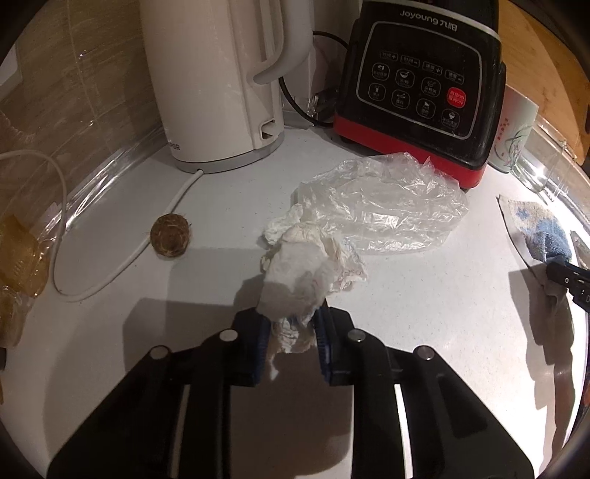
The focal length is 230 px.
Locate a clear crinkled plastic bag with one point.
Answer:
(383, 206)

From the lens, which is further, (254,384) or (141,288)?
(141,288)

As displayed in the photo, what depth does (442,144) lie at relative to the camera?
0.167 metres

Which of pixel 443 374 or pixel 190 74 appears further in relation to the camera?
pixel 190 74

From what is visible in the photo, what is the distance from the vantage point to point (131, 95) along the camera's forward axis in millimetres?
212

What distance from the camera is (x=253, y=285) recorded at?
0.147 meters

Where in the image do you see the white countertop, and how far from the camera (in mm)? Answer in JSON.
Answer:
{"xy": [423, 294], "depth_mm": 135}

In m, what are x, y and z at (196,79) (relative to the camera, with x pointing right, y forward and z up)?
(-0.083, 0.150, 0.141)

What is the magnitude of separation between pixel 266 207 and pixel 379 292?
113mm

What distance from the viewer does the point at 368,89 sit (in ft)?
0.605

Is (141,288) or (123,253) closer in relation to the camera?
(141,288)

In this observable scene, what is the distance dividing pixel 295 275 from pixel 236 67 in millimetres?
179

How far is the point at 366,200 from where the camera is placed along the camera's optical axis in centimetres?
16.1

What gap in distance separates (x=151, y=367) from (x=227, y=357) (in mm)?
28

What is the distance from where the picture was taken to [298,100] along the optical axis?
0.848ft

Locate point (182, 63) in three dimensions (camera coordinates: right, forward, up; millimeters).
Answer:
(-94, 136, 154)

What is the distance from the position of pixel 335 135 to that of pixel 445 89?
15.6 cm

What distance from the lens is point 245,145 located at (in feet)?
0.699

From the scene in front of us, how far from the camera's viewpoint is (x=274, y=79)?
0.160 metres
